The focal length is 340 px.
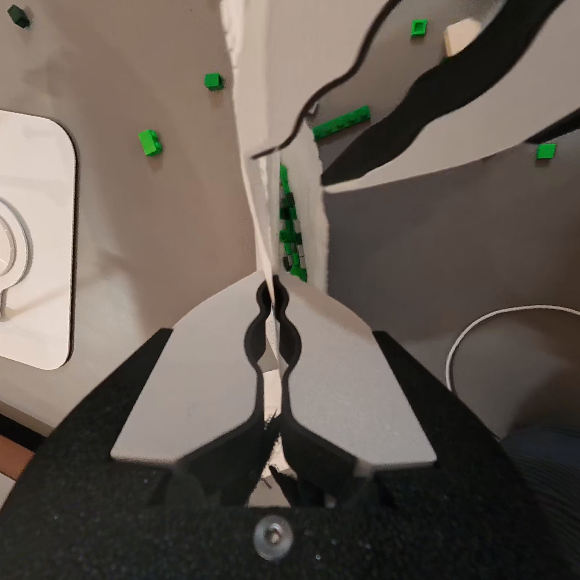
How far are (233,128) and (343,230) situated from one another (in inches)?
4.32

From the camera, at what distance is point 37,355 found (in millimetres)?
317

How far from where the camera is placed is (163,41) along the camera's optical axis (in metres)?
0.245

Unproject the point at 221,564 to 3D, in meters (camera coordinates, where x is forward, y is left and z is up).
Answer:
(0.045, 0.010, -0.038)

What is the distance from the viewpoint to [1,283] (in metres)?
0.302

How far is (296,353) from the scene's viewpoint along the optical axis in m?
0.091

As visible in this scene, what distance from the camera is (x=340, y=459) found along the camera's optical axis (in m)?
0.065

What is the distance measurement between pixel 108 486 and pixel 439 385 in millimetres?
72

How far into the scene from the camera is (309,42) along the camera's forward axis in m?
0.068

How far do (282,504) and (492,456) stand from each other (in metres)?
0.294

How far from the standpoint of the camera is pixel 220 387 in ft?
0.252

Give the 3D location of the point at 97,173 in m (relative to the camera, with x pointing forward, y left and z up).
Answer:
(0.273, 0.158, 0.095)

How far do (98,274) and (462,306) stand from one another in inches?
11.59

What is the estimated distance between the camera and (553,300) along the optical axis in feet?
0.778

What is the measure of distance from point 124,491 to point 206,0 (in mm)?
294

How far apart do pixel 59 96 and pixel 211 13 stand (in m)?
0.137

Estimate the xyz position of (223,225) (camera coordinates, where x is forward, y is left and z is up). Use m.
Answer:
(0.265, 0.053, 0.050)

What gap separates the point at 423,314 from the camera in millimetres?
253
